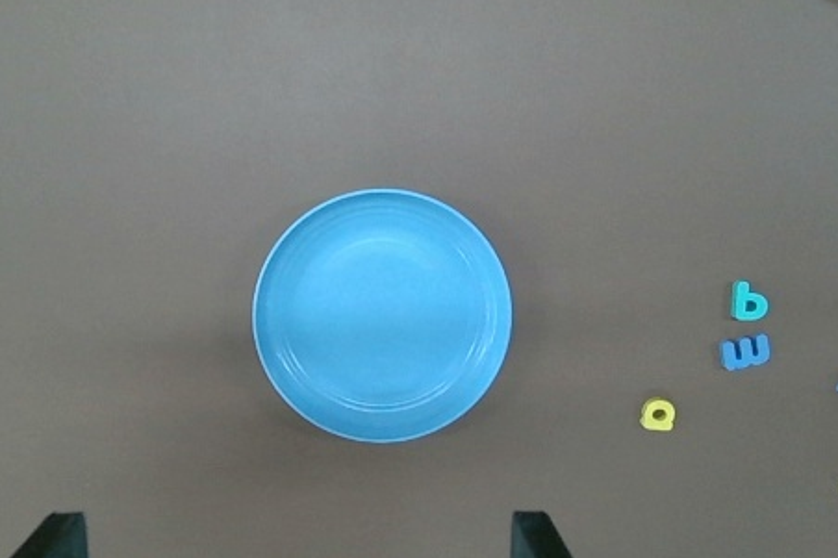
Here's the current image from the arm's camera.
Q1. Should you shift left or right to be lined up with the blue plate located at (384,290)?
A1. right

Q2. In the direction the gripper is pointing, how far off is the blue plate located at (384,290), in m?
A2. 0.402m

